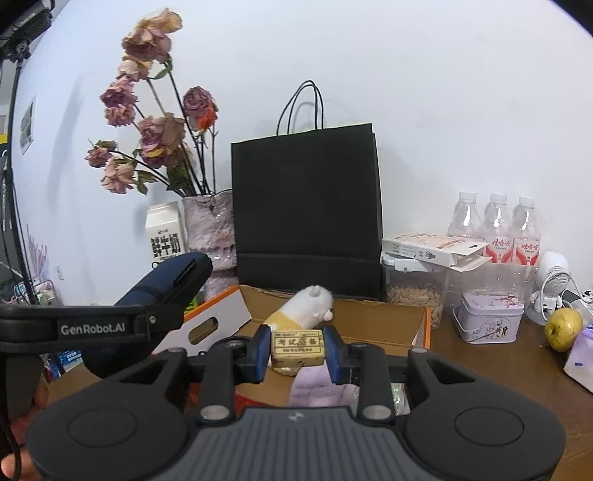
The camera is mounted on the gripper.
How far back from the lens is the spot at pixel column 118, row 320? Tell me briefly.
Measured from the camera, the spot at pixel column 118, row 320 is 0.109m away.
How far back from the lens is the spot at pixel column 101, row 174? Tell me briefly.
Measured from the camera, the spot at pixel column 101, row 174 is 0.743m away.
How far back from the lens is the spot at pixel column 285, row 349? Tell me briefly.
Measured from the camera, the spot at pixel column 285, row 349 is 0.118m away.
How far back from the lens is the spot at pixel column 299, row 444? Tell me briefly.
Measured from the camera, the spot at pixel column 299, row 444 is 0.046m away.
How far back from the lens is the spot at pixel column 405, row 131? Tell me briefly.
Measured from the camera, the spot at pixel column 405, row 131 is 0.423m away.
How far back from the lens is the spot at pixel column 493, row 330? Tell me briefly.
Measured from the camera, the spot at pixel column 493, row 330 is 0.338m away.
